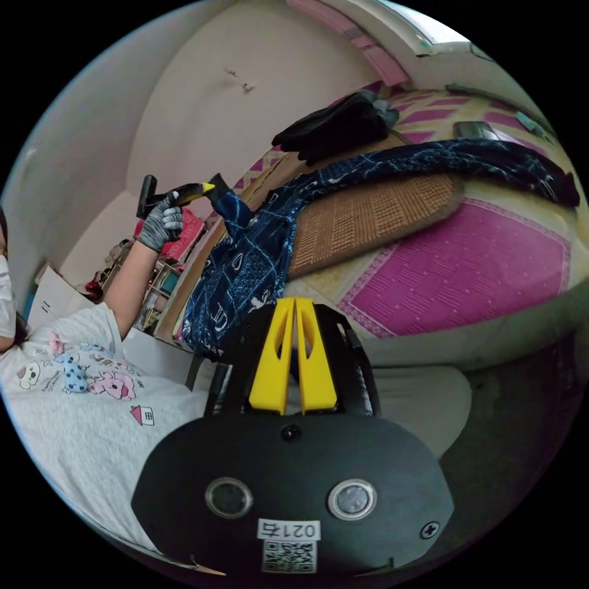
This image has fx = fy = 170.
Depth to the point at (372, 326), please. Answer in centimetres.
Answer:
17.9 centimetres.
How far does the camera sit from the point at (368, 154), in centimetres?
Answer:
About 33.7 centimetres.
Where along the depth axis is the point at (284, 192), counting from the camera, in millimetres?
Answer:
Depth: 639 millimetres.
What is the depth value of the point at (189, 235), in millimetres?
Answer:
Approximately 2709 millimetres.
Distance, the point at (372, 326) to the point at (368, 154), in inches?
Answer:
Just about 17.7 inches.
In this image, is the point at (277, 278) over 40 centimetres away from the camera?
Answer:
no
